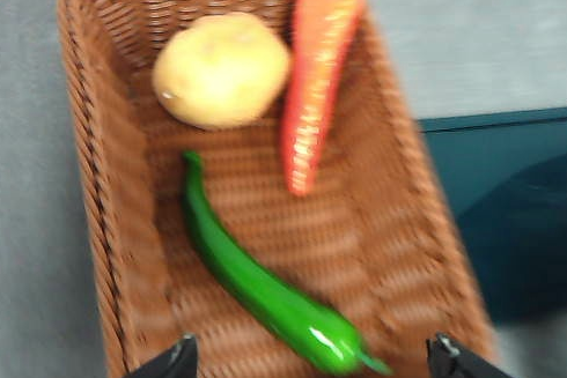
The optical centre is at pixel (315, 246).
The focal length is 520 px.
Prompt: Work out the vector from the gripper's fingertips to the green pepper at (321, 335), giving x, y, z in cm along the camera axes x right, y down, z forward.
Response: (0.2, 1.9, 16.6)

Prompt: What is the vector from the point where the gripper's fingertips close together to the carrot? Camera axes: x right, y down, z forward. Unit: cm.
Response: (1.0, -19.4, 22.8)

